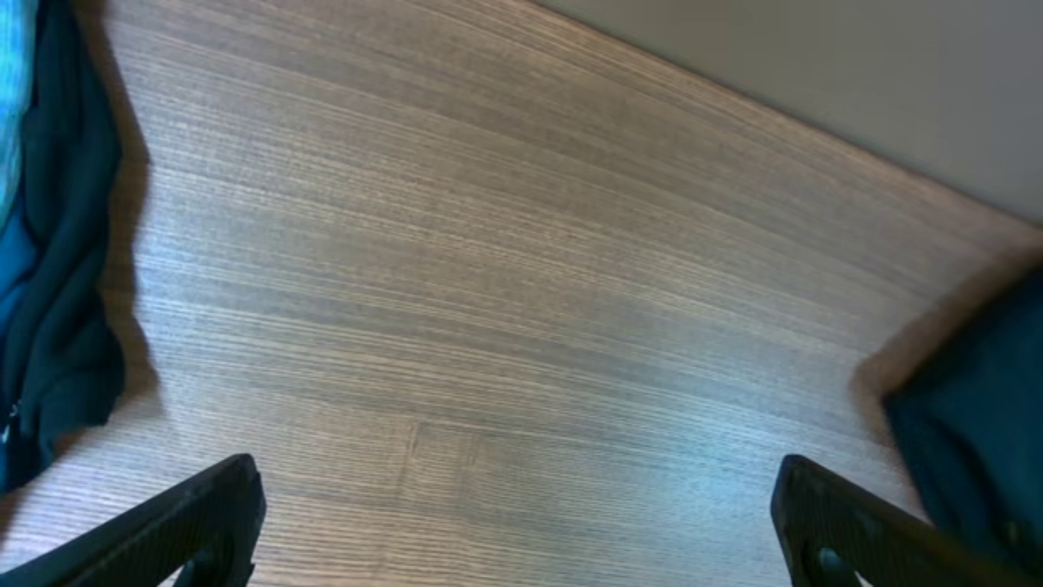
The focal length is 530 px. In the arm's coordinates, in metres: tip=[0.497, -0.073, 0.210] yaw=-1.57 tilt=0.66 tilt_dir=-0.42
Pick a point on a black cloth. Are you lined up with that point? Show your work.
Black cloth: pixel (62, 357)
Going straight down, the gripper lands at: (404, 403)
Gap right in the image: about -0.154 m
Gap up in the image: about 0.023 m
Image right, in the arm's axes = (cos(yaw), sin(yaw)) = (cos(-1.57), sin(-1.57)) = (0.001, -1.000)
Image up, in the arm's axes = (-sin(yaw), cos(yaw)) = (1.000, 0.001)
Move = gap right * image right + gap up * image up = -0.154 * (0.001, -1.000) + 0.023 * (1.000, 0.001) = (0.023, 0.154) m
Goal = tip + move = (0.497, -0.073) + (0.023, 0.154) = (0.520, 0.081) m
Distance to move = sqrt(0.023^2 + 0.154^2) = 0.156 m
Lined up (within 0.02 m)? 0.156 >= 0.02, so no
